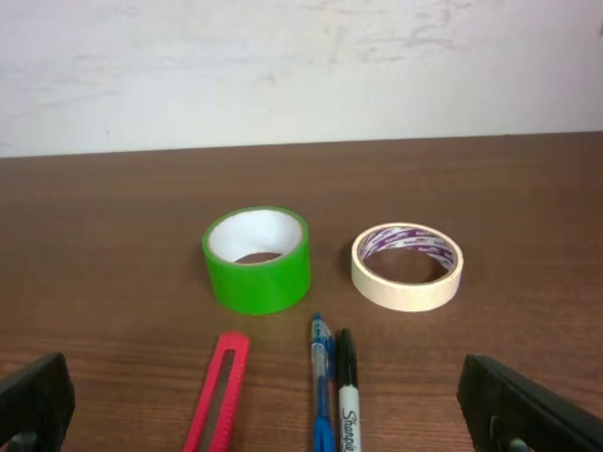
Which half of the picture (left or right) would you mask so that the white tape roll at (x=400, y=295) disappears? right
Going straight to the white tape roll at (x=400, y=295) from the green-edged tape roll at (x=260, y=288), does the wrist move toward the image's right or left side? right
